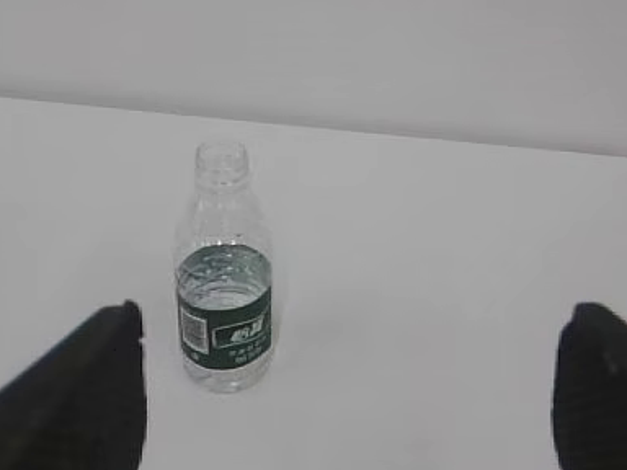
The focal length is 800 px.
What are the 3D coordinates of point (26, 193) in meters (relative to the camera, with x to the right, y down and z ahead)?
(-0.237, -0.036, 0.681)

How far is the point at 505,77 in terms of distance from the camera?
73.5 cm

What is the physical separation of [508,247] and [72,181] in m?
0.371

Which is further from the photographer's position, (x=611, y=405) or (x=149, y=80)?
(x=149, y=80)

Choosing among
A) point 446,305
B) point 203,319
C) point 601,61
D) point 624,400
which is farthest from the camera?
point 601,61

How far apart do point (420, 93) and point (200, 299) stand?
36.9 centimetres

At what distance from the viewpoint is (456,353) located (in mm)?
564

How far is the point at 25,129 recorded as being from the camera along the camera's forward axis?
75.0 cm

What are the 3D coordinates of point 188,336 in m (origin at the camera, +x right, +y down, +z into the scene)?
(-0.077, 0.062, 0.507)

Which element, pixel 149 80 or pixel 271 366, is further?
pixel 149 80

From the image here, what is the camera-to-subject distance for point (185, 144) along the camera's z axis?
743mm

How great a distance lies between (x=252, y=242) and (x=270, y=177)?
24.2cm

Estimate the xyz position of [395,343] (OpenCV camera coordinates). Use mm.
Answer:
(58, 76, 569)

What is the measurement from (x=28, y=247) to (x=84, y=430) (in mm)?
567

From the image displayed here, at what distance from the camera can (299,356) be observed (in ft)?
1.832

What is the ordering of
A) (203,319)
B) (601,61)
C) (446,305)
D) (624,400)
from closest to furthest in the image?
(624,400) → (203,319) → (446,305) → (601,61)

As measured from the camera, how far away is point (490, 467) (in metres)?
0.497

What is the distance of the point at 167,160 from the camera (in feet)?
2.369

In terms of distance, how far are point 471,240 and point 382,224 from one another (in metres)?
0.074

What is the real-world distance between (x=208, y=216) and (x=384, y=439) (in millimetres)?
180

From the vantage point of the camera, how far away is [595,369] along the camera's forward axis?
0.338ft

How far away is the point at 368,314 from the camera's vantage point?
1.937 ft
